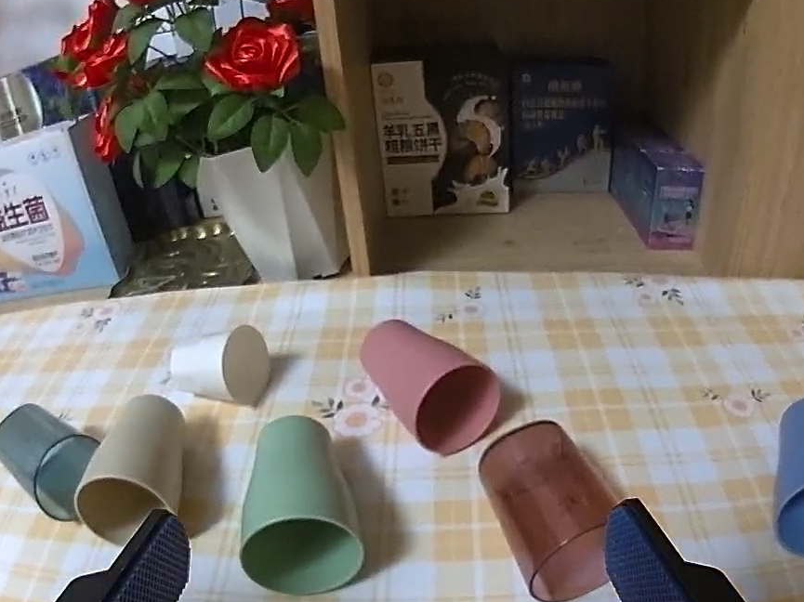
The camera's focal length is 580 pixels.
**Question:** In the real world, how wide is the green cup at (289,547)? (in inches) Number only.
**Answer:** 2.4

**Question:** the depth at the green cup at (289,547)? (in inches) Number only.
**Answer:** 13.8

**Question:** What is the true length of the green cup at (289,547), not its size in pixels? (in inches) Number only.
**Answer:** 4.5

**Question:** How far does the green cup at (289,547) sit from the pink cup at (413,375)? (in inches) Number only.
**Answer:** 5.5

